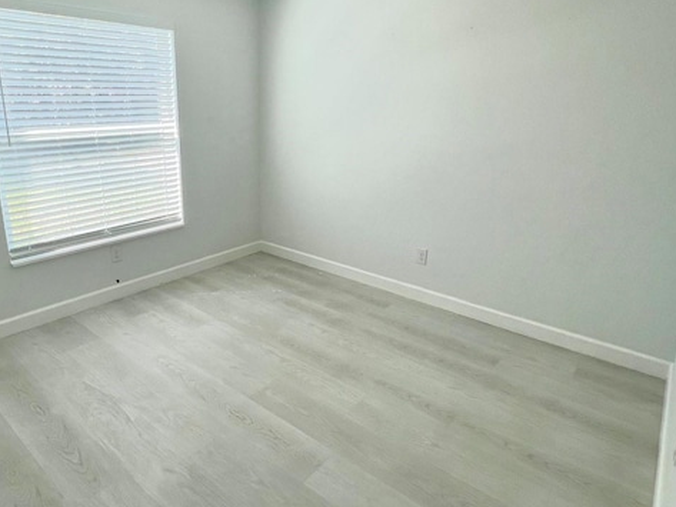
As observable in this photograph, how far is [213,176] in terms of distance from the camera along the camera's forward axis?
3497 mm

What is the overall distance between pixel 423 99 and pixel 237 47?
5.33ft

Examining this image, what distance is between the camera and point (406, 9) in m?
2.79

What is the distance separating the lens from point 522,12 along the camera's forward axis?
2429mm

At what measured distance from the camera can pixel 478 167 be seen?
2809 millimetres

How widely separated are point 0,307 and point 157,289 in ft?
3.33

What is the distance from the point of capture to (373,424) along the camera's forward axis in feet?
6.68

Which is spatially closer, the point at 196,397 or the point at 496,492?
the point at 496,492

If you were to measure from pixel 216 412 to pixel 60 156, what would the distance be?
182cm

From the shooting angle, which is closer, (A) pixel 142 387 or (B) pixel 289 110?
(A) pixel 142 387

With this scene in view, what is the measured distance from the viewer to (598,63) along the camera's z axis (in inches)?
90.9

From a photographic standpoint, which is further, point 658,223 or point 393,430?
point 658,223

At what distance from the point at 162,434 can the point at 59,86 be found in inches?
81.2

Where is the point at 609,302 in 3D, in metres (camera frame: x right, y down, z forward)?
(1.50, 0.26, 2.60)

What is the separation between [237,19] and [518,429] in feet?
11.0

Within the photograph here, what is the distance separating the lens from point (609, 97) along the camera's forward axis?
2324 millimetres

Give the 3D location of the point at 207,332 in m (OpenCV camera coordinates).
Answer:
(-0.82, 0.49, 2.68)

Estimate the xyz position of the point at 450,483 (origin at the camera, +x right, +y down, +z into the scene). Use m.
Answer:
(0.42, 0.87, 1.77)

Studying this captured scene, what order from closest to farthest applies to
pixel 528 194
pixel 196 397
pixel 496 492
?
pixel 496 492, pixel 196 397, pixel 528 194

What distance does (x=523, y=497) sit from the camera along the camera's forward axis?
5.72 feet

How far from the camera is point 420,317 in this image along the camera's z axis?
304 centimetres

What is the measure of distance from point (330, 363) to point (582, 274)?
1.53 m

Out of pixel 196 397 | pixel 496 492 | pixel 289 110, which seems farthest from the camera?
pixel 289 110
